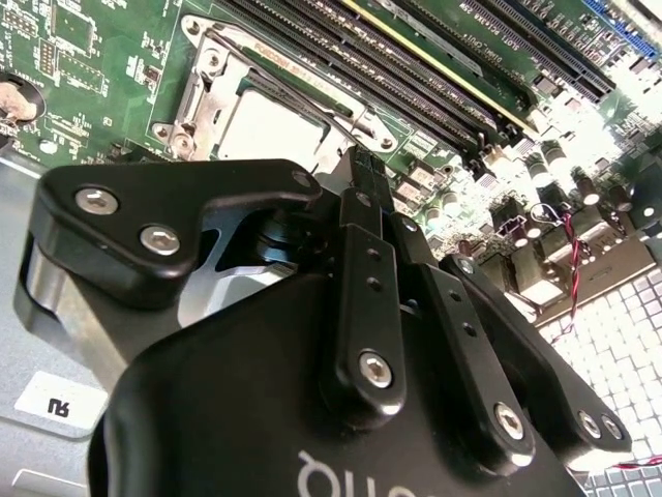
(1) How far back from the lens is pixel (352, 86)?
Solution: Depth: 0.173 m.
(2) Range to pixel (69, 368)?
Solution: Depth: 0.183 m.
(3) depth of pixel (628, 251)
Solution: About 0.188 m from the camera.
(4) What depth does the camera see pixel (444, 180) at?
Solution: Approximately 0.202 m.
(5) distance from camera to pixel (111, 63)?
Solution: It's about 0.181 m away.
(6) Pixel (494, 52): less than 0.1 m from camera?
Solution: No.
